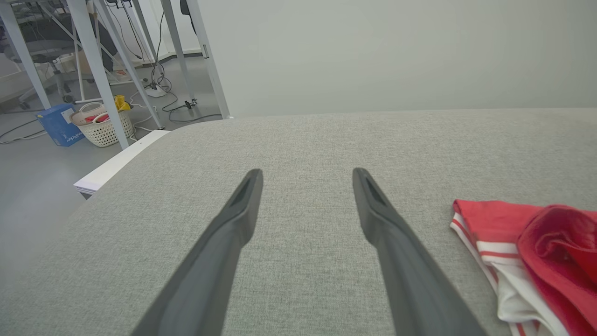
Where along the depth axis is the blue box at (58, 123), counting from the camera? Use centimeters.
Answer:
124 cm
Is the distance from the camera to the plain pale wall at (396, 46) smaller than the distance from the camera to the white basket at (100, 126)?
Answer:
yes
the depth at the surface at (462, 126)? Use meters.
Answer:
0.33 m
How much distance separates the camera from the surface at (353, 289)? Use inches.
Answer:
7 in
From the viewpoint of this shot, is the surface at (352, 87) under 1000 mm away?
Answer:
yes
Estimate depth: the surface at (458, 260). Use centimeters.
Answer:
18 cm
